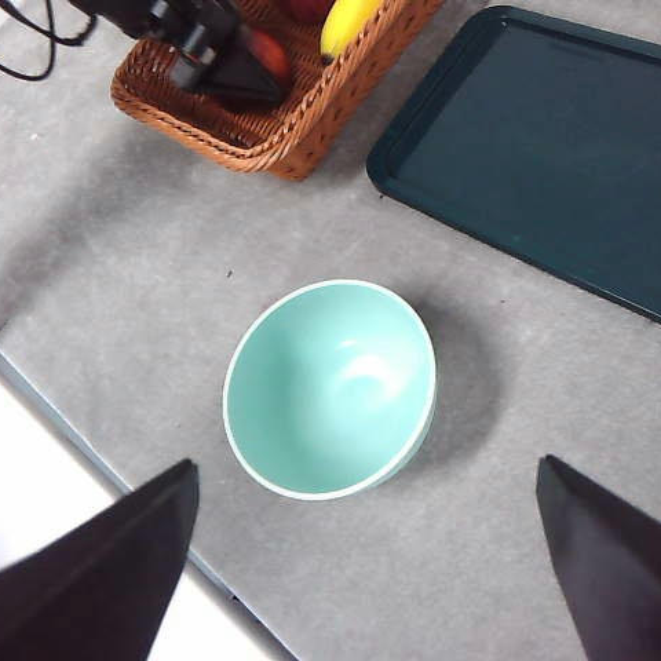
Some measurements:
fingertips to the teal bowl at (x=331, y=390), forward component along the tool axis only? 236 millimetres
Identify whether the teal bowl at (x=331, y=390) is left or right of the gripper in the image. left
In gripper coordinates, how is the dark tray at (x=605, y=165) offset from the fingertips? right: 142 millimetres, then up: 28 millimetres, then forward: 279 millimetres
